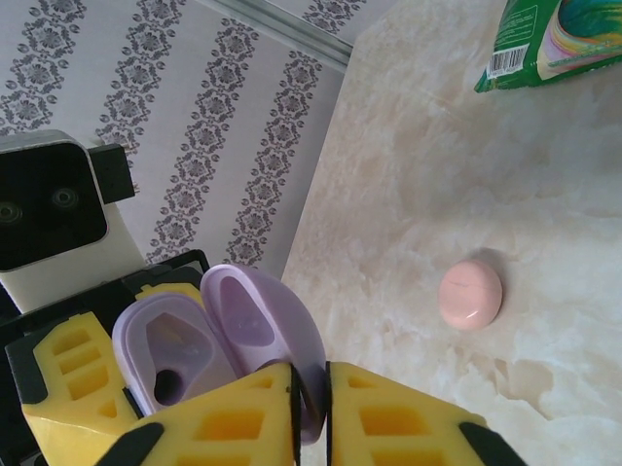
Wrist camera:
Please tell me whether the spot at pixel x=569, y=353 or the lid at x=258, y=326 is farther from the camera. The spot at pixel x=569, y=353.
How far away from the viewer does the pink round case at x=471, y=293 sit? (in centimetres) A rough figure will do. About 25cm.
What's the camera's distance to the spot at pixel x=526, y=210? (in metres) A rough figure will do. About 0.25m.
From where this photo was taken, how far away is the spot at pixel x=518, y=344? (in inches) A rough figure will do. About 9in.
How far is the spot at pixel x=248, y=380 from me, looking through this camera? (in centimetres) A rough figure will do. About 8cm.
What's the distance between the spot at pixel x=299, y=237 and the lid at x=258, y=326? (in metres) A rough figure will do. About 0.58m.
